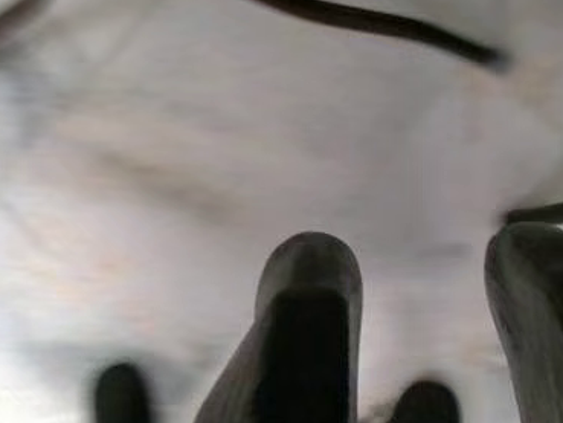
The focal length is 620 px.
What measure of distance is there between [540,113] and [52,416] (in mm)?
605

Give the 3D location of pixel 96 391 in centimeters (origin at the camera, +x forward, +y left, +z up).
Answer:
(57.6, 16.7, -16.4)

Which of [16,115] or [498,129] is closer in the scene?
[498,129]

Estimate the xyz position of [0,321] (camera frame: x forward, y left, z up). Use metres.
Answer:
(0.700, 0.302, -0.120)

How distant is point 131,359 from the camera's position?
663mm

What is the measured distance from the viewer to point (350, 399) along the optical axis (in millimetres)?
67

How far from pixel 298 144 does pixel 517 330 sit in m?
0.591

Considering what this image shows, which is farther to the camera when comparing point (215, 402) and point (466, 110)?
point (466, 110)

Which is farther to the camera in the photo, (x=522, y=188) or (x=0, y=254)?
(x=0, y=254)

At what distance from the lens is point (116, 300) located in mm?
674

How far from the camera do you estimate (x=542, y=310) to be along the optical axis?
0.073 metres

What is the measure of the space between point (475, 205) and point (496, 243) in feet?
1.775

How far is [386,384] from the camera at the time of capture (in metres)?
0.607

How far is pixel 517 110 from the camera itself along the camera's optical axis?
627 millimetres

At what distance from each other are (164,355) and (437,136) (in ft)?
1.202

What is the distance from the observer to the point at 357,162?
25.57 inches

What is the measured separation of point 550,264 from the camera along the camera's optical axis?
8.0 cm
